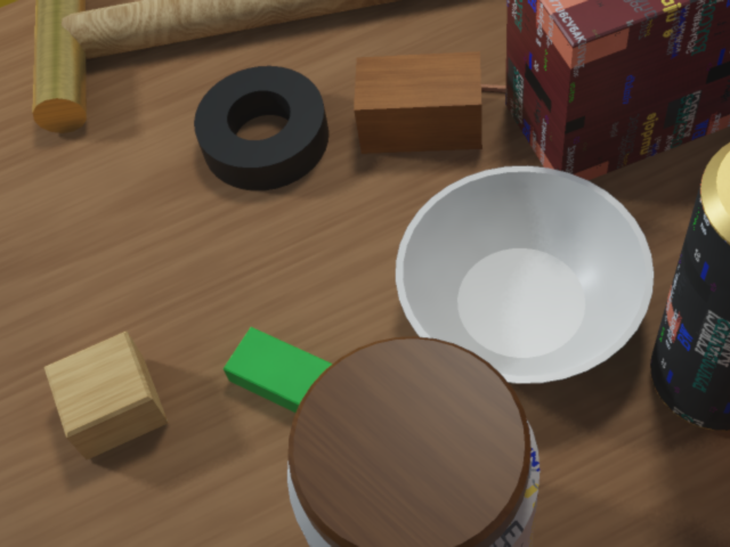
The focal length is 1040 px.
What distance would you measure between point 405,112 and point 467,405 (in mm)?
207

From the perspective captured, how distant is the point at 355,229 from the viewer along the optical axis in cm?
49.5

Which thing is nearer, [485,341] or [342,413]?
[342,413]

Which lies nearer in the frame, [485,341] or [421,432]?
[421,432]

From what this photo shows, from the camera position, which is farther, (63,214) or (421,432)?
(63,214)

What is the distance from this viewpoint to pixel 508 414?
317 mm

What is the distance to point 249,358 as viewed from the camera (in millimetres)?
449

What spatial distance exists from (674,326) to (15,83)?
14.91 inches

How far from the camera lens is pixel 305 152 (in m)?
0.503

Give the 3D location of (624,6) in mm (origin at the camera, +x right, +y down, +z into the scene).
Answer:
(104, -108, 418)

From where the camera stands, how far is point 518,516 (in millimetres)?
318

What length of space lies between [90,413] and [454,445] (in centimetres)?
18.1

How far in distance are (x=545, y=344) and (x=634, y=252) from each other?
0.054 m

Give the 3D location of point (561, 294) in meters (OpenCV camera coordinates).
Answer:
(0.087, 0.009, 0.461)

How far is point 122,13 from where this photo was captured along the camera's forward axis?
55.3 centimetres

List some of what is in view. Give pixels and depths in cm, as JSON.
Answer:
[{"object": "block", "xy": [274, 368], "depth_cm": 44.5}, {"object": "bowl", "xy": [526, 271], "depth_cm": 46.9}]

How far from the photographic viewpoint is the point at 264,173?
0.502m

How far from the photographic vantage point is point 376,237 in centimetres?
49.2
